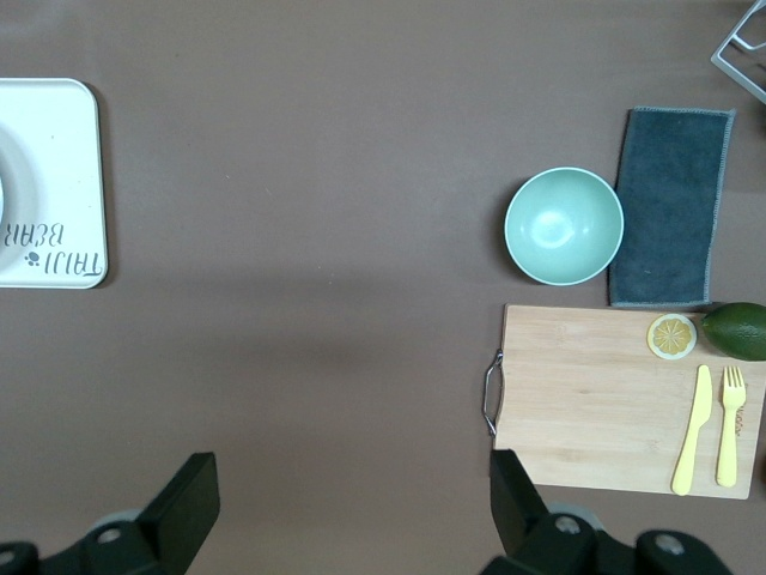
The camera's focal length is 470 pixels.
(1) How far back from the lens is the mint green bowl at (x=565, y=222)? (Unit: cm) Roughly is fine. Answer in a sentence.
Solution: The mint green bowl at (x=565, y=222) appears at a camera distance of 56 centimeters.
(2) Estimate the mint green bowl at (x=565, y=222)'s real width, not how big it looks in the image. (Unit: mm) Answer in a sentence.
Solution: The width of the mint green bowl at (x=565, y=222) is 132 millimeters.
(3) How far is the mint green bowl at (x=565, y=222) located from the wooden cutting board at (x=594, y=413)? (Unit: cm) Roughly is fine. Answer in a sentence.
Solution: Taking depth into account, the mint green bowl at (x=565, y=222) and the wooden cutting board at (x=594, y=413) are 25 centimeters apart.
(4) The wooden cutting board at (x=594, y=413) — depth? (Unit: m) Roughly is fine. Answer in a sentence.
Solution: The wooden cutting board at (x=594, y=413) is at a depth of 0.59 meters.
